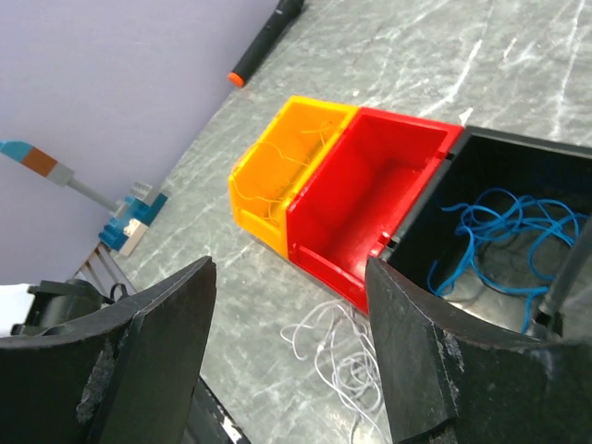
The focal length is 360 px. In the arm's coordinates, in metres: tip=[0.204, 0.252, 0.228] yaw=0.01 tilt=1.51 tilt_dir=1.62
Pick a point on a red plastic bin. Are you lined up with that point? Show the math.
Red plastic bin: pixel (344, 216)
Going straight down, the gripper lands at: (440, 374)
Offset right in the image ≈ -0.068 m
Offset up in the image ≈ 0.180 m
Image right, in the arm's axes = (cos(yaw), sin(yaw)) = (cos(0.01), sin(0.01)) = (1.000, 0.010)
Image up, in the arm's axes = (-sin(yaw), cos(yaw)) = (-0.010, 1.000)
Move = offset right * image right + offset up * image up = -0.068 * (1.000, 0.010) + 0.180 * (-0.010, 1.000) = (-0.070, 0.179) m
Goal = tip + move = (0.204, 0.252) + (-0.070, 0.179) = (0.134, 0.431) m
Length of the move = sqrt((-0.070)^2 + 0.179^2) = 0.192 m
Lined up (within 0.02 m)? 0.192 >= 0.02, so no
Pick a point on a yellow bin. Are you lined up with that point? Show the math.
Yellow bin: pixel (276, 166)
Going straight down, the gripper lands at: (440, 374)
Offset right in the image ≈ -0.145 m
Offset up in the image ≈ 0.269 m
Image right, in the arm's axes = (cos(yaw), sin(yaw)) = (cos(0.01), sin(0.01)) = (1.000, 0.010)
Image up, in the arm's axes = (-sin(yaw), cos(yaw)) = (-0.010, 1.000)
Move = offset right * image right + offset up * image up = -0.145 * (1.000, 0.010) + 0.269 * (-0.010, 1.000) = (-0.148, 0.268) m
Goal = tip + move = (0.204, 0.252) + (-0.148, 0.268) = (0.056, 0.520) m
Length of the move = sqrt((-0.148)^2 + 0.268^2) = 0.306 m
Lined up (within 0.02 m)? 0.306 >= 0.02, so no
